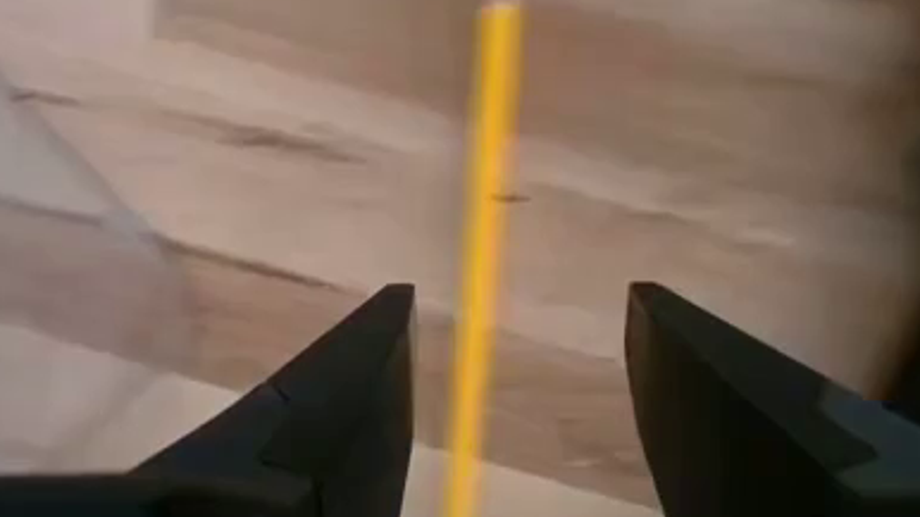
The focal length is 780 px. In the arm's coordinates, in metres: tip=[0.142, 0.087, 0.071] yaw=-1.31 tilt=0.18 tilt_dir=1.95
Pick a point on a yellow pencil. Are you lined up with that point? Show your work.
Yellow pencil: pixel (499, 46)
Spot straight below the gripper: (566, 123)
Offset right in the picture ≈ -0.017 m
Offset up in the picture ≈ 0.019 m
Picture right, in the arm's axes = (cos(yaw), sin(yaw)) = (cos(-1.31), sin(-1.31)) = (0.258, -0.966)
Picture up, in the arm's axes = (-sin(yaw), cos(yaw)) = (0.966, 0.258)
Move = offset right × picture right + offset up × picture up = -0.017 × (0.258, -0.966) + 0.019 × (0.966, 0.258) = (0.014, 0.021) m
New position = tip + move = (0.142, 0.087) + (0.014, 0.021) = (0.156, 0.108) m
Distance to move = √(0.014² + 0.021²) = 0.025 m
Lined up (within 0.02 m)? 0.025 ≥ 0.02, so no
